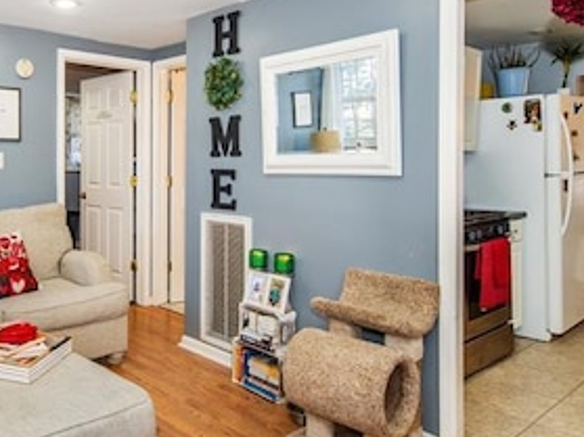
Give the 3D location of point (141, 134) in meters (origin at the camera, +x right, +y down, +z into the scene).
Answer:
(-1.27, -0.71, 4.16)

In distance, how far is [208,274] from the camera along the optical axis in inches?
135

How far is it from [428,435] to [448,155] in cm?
124

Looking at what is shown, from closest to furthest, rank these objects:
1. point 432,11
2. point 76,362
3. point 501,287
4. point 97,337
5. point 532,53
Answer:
point 76,362
point 432,11
point 97,337
point 501,287
point 532,53

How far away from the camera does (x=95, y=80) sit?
170 inches

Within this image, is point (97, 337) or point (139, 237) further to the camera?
point (139, 237)

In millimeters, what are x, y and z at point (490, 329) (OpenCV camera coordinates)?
(1112, 641, 3673)

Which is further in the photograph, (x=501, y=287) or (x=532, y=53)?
(x=532, y=53)

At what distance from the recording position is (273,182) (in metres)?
3.09

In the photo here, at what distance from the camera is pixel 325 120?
9.32 ft

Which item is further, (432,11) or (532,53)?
(532,53)

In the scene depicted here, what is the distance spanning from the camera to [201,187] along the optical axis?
344cm

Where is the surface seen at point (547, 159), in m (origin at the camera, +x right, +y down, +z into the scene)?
(1.66, -0.44, 4.18)

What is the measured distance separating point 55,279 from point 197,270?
0.94 m

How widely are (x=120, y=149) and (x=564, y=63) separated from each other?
12.0 feet

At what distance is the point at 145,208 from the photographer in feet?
13.9

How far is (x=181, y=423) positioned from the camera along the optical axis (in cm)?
257

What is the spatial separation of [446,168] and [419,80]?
41 centimetres

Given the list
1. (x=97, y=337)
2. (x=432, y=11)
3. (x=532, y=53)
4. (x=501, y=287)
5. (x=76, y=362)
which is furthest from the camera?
(x=532, y=53)

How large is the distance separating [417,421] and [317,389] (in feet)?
1.57

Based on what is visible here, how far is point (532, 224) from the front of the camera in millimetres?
4277

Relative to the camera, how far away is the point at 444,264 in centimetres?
252

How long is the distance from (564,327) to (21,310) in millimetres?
3703
